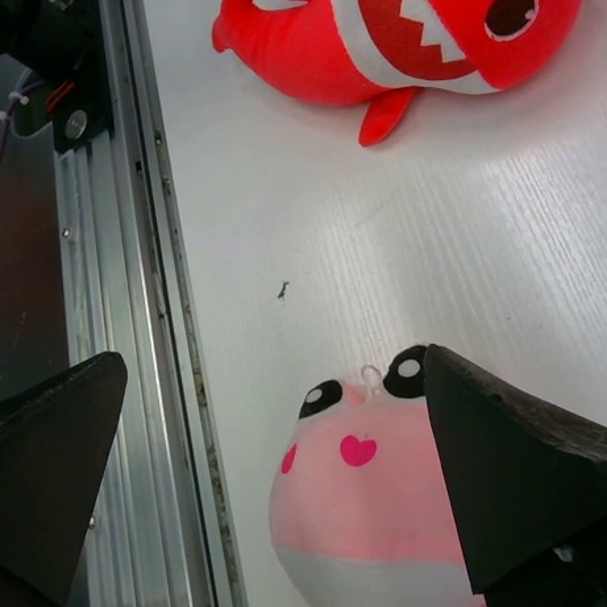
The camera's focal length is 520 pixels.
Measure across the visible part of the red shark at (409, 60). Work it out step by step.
Real size ≈ 18.2 cm
Edge pixels: (241, 60), (548, 60)
Size in pixels = 548 - 241 = 307 px
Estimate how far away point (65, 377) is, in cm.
11.8
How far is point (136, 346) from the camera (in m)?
0.389
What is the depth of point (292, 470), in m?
0.229
